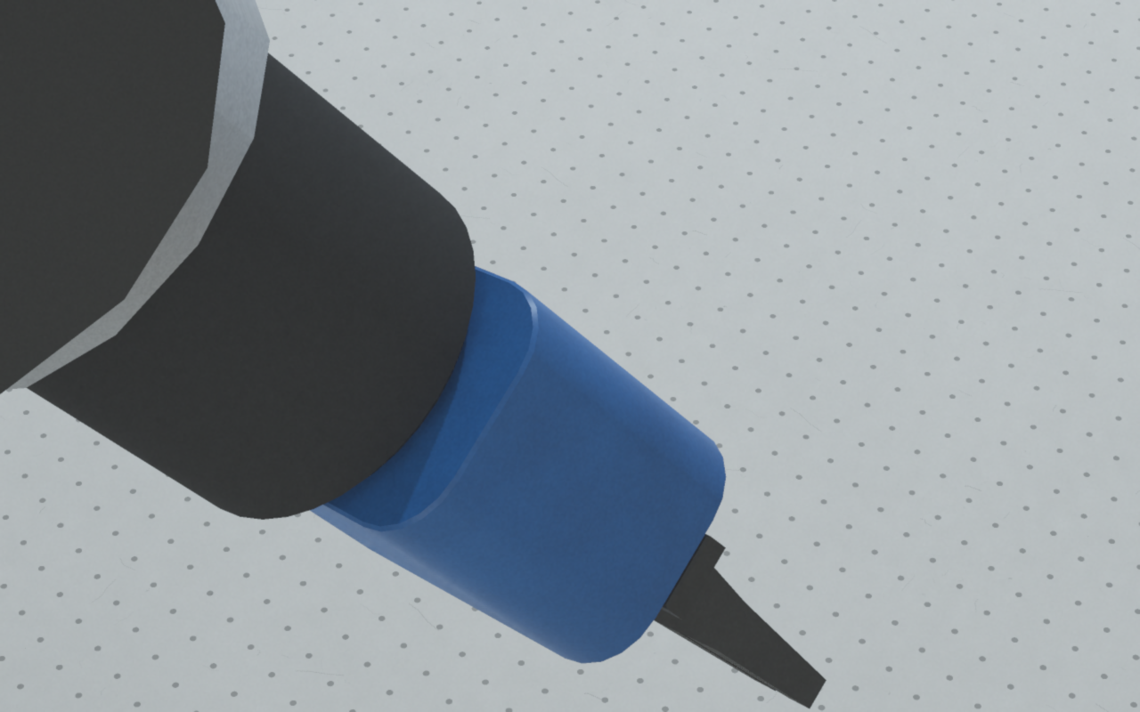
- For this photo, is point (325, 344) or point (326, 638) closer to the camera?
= point (325, 344)
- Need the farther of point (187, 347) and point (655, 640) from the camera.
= point (655, 640)
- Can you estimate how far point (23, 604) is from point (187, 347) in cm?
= 47.4
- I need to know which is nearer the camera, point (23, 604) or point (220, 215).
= point (220, 215)
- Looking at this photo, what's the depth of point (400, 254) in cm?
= 41.7
